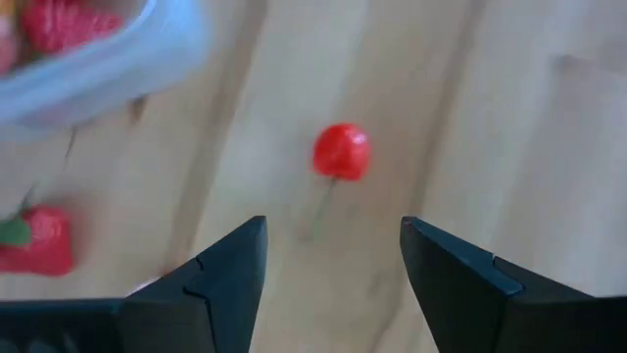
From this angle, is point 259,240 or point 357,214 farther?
point 357,214

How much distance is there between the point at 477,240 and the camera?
0.14m

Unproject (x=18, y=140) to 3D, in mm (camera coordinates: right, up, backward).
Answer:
(-147, 18, -158)

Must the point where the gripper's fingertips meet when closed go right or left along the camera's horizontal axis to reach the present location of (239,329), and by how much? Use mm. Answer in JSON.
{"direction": "left", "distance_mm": 28}

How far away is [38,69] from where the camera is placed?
109 millimetres

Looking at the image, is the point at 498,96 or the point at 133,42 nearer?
the point at 133,42

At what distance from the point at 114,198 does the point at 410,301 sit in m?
0.15

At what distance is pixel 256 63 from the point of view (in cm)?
15.0

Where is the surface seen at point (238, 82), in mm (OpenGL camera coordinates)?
(-35, 44, -150)

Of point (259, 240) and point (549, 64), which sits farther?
point (549, 64)

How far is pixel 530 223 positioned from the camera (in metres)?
0.14

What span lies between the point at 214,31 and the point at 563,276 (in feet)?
0.64

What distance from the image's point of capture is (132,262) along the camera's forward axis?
0.16 metres

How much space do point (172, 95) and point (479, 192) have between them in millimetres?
149

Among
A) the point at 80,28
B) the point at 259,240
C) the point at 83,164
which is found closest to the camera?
the point at 259,240

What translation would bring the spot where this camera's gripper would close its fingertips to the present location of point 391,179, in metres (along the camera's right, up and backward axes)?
(0.025, 0.017, -0.037)

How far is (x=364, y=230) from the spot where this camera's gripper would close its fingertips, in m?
0.04

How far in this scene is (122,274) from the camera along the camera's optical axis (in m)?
0.16

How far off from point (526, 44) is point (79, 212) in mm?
224

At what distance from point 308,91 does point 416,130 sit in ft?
0.17

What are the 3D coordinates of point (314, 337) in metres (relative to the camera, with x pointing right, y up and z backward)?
(0.001, -0.076, -0.150)

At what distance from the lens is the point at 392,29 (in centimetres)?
14.5

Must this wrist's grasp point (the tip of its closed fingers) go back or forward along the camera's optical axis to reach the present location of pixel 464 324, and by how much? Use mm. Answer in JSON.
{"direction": "back", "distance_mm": 36}

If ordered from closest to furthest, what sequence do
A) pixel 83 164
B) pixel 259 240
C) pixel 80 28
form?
pixel 259 240, pixel 80 28, pixel 83 164

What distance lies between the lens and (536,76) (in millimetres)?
140

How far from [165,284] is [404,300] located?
0.382ft

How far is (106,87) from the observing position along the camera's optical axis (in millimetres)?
113
